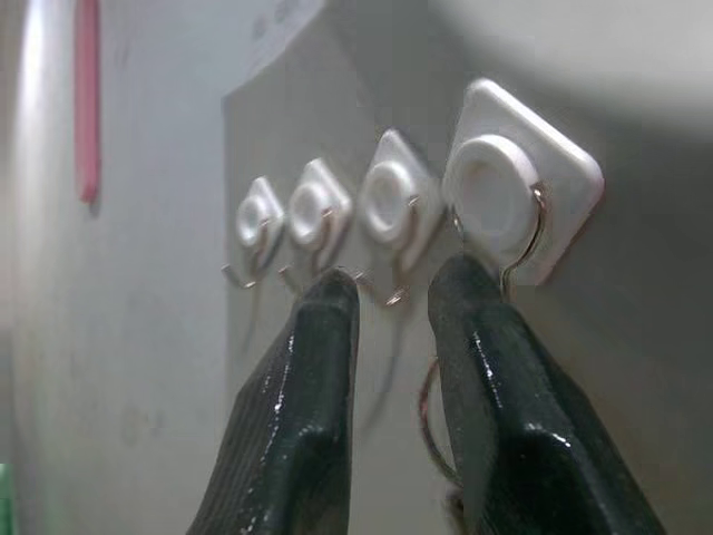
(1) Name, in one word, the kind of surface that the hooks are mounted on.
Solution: Wall
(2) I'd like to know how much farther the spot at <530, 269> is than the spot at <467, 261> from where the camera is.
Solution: Roughly 2.3 cm.
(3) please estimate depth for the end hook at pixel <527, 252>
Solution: Roughly 12.1 cm.
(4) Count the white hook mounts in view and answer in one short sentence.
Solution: There are four white hook mounts.
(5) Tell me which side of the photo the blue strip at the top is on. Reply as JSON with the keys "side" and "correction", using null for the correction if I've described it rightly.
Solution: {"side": "left", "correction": "The strip at the top is pinkish red, not blue."}
